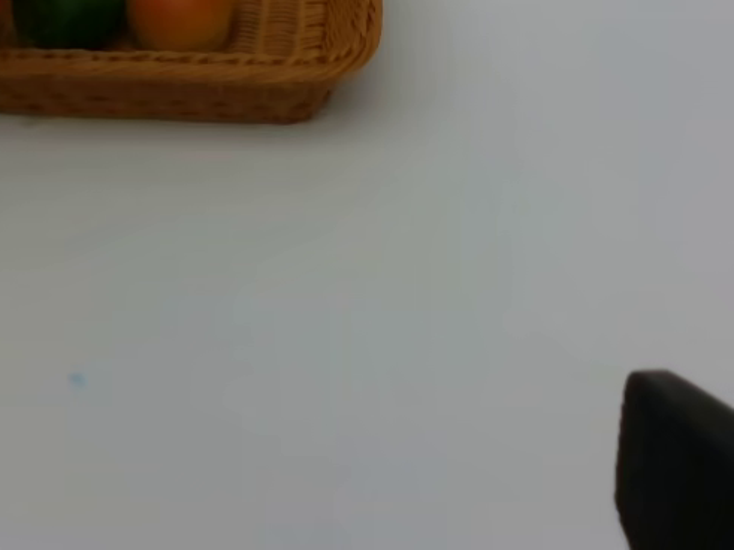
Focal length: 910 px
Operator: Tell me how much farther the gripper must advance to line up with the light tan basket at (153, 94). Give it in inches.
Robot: about 16.0 inches
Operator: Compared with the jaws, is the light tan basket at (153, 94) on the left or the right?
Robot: left
